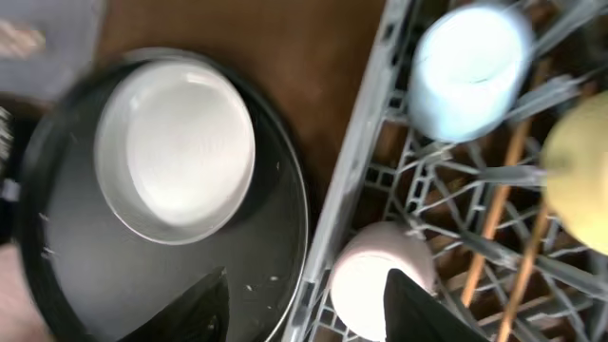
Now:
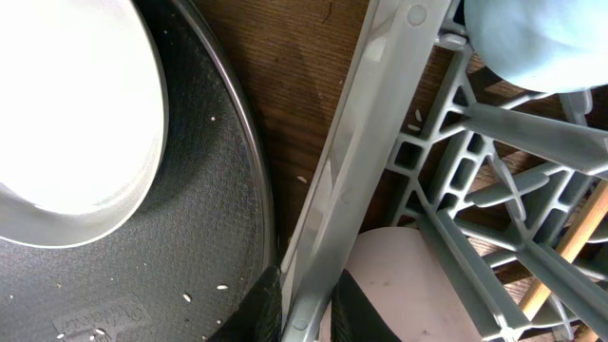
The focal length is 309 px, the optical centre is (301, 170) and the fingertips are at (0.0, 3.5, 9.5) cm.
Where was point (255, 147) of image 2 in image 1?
[302, 185]
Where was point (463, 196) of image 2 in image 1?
[421, 202]
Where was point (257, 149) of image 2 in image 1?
[304, 186]
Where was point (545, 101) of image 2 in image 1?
[456, 149]
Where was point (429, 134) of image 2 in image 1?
[397, 167]
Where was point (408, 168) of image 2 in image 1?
[387, 187]
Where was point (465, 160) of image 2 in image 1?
[419, 181]
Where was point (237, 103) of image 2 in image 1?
[293, 157]
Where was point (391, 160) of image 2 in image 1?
[377, 182]
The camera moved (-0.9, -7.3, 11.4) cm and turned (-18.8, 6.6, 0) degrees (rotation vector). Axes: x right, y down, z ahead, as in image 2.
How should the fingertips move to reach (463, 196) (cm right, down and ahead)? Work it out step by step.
In image 1: (421, 202)
Lens distortion: small
Corrected for the turn = (421, 202) rotated by (18.8, -6.6, 0) degrees = (383, 100)
Disparity in y = 100 - 196 = -96 px
Pixels from centre = 100 - 170 = -70 px
Depth = (focal length * move down - pixels from centre * move ahead) / disparity = (309 * (-7.3) - (-70) * 11.4) / (-96) = (-2255.7 - (-798)) / (-96) = -1457.7 / (-96) = 15.2 cm
Right of the camera = (x - centre x) * depth / focal length = (463 - 301) * 15.2 / 309 = 8.0 cm
Down from the camera = (y - centre y) * depth / focal length = (196 - 170) * 15.2 / 309 = 1.3 cm
From the fingertips = (right, down, depth) - fingertips = (8.0, 1.3, 15.2) - (0.0, 3.5, 9.5) = (8.0, -2.2, 5.7) cm
Between the fingers? no
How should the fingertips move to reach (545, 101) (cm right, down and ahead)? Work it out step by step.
In image 1: (456, 149)
Lens distortion: small
Corrected for the turn = (456, 149) rotated by (18.8, -6.6, 0) degrees = (424, 45)
Disparity in x = 424 - 545 = -121 px
Pixels from centre = 424 - 301 = 123 px
Depth = (focal length * move right - pixels from centre * move ahead) / disparity = (309 * (-0.9) - 123 * 11.4) / (-121) = (-278.1 - 1402.2) / (-121) = -1680.3 / (-121) = 13.9 cm
Right of the camera = (x - centre x) * depth / focal length = (545 - 301) * 13.9 / 309 = 11.0 cm
Down from the camera = (y - centre y) * depth / focal length = (101 - 170) * 13.9 / 309 = -3.1 cm
From the fingertips = (right, down, depth) - fingertips = (11.0, -3.1, 13.9) - (0.0, 3.5, 9.5) = (11.0, -6.6, 4.4) cm
Between the fingers? no
